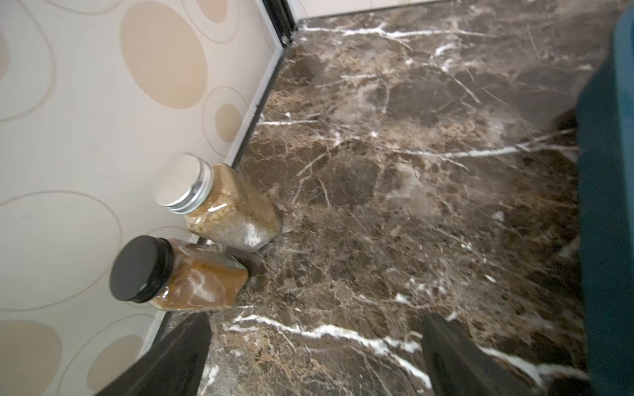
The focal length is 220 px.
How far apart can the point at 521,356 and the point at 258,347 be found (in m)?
0.21

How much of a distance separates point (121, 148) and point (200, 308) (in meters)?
0.19

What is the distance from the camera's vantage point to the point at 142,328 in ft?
0.95

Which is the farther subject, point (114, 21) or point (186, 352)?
point (114, 21)

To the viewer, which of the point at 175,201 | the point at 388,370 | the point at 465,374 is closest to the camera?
the point at 465,374

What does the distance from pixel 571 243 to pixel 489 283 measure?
0.06m

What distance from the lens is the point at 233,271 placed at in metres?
0.22

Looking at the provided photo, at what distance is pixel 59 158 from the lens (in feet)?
0.66

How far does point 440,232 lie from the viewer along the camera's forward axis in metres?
0.20

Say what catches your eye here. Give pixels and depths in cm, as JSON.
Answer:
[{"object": "black-capped jar", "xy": [185, 274], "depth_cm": 17.1}, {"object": "silver-capped jar", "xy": [223, 202], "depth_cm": 17.4}]

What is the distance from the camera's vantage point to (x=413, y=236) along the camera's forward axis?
0.664 feet

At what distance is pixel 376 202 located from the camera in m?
0.22

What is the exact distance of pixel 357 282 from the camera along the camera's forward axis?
0.20m

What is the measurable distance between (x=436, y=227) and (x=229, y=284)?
19.9 cm

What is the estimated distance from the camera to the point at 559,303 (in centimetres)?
15.6

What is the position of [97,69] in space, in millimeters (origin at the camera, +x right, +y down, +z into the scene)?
(-209, -116, 214)

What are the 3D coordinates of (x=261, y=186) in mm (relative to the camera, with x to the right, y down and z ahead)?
(-66, -12, 278)

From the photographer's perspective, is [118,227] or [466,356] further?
[118,227]
